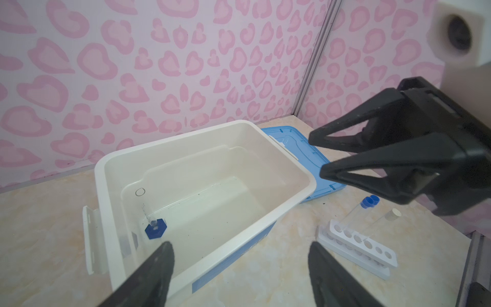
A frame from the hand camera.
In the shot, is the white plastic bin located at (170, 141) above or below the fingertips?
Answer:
above
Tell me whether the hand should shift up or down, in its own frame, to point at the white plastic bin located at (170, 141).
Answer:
down
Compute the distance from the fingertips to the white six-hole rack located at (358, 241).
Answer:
0.422 m
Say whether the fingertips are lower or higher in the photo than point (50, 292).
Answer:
higher
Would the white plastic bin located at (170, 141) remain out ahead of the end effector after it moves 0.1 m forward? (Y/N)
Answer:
Y
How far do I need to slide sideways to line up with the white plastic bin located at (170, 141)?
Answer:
left by 0.131 m
